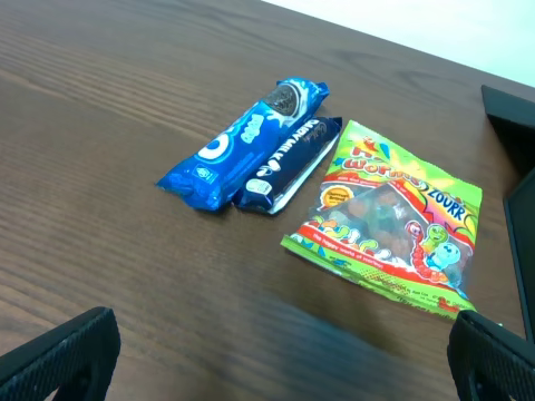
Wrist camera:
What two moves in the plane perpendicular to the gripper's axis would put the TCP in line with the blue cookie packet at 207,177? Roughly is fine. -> left 5 centimeters, then down 2 centimeters
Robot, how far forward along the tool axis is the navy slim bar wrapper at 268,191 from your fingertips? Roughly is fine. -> 17 centimeters
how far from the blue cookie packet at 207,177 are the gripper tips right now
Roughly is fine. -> 17 centimeters
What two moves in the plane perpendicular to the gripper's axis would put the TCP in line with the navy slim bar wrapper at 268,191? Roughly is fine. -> left 1 centimeter, then down 4 centimeters
